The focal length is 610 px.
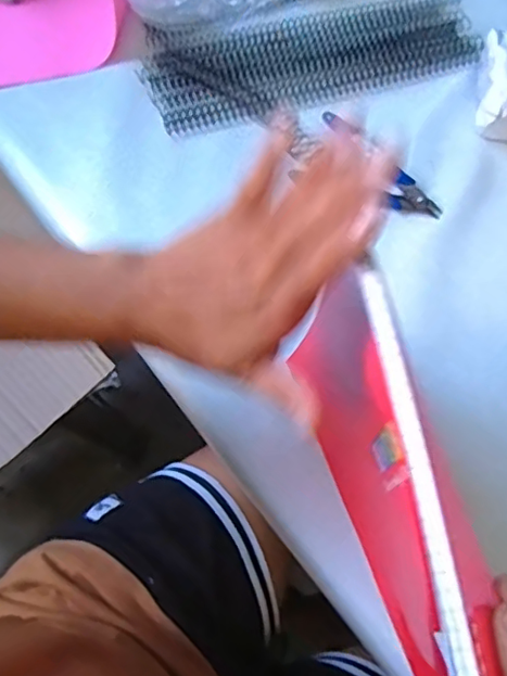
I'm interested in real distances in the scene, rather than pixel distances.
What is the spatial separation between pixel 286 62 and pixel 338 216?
0.343 metres

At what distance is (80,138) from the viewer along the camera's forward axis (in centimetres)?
51.9

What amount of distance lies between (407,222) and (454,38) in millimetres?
194

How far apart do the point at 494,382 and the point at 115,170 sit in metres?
0.341

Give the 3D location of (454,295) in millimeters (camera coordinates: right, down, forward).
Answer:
(150, -31, 452)

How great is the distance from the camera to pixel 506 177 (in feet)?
1.611

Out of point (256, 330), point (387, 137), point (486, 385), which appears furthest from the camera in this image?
point (387, 137)

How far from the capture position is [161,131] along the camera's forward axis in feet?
1.702

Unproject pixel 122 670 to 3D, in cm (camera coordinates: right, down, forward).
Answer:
(-7.2, 18.4, 33.7)

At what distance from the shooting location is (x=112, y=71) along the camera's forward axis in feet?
1.759

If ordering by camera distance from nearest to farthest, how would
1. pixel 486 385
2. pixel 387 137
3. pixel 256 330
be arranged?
1. pixel 256 330
2. pixel 486 385
3. pixel 387 137

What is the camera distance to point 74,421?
1210 millimetres

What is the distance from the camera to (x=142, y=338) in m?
0.313

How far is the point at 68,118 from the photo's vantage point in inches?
20.68

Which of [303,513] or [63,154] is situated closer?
[303,513]

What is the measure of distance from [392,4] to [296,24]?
9.4cm

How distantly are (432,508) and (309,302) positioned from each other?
0.363ft

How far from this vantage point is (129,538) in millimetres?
523

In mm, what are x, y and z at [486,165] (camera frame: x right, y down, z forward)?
(191, -141, 497)

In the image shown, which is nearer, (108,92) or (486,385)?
(486,385)

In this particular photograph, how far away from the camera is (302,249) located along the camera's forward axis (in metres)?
0.264

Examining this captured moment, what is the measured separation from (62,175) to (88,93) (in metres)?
0.080
